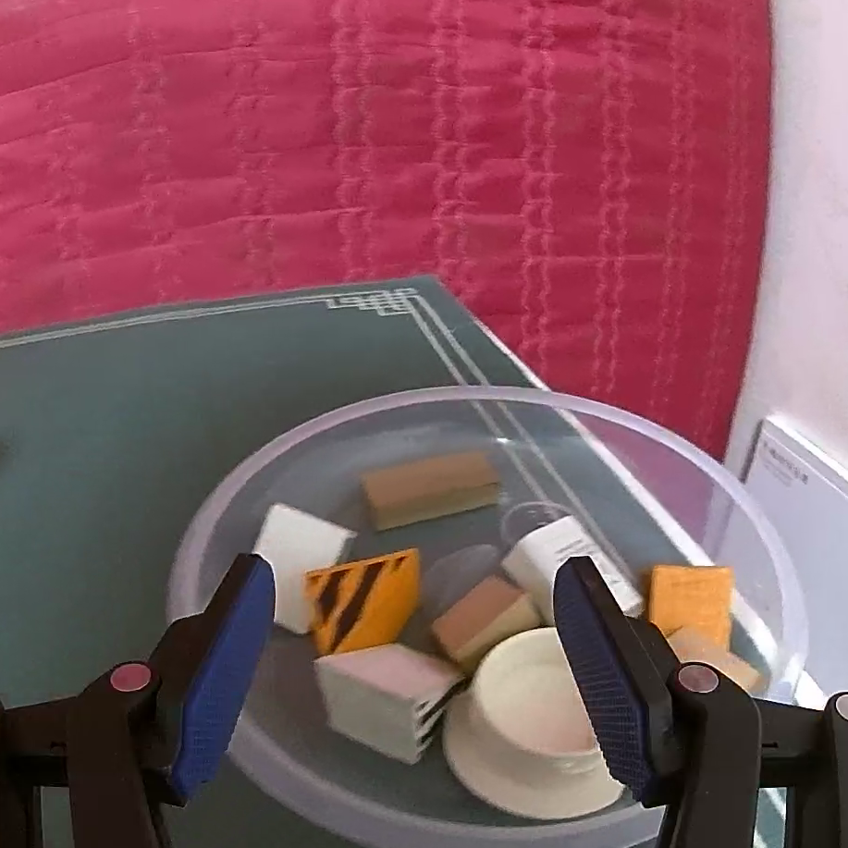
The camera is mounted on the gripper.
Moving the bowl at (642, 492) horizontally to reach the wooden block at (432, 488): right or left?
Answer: Left.
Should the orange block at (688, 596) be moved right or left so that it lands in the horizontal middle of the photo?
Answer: Left.
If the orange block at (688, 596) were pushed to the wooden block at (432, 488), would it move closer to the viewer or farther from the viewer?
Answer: Farther.
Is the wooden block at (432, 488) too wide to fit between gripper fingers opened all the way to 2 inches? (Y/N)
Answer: N.
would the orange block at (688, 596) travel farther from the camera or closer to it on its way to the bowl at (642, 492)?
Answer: Farther.
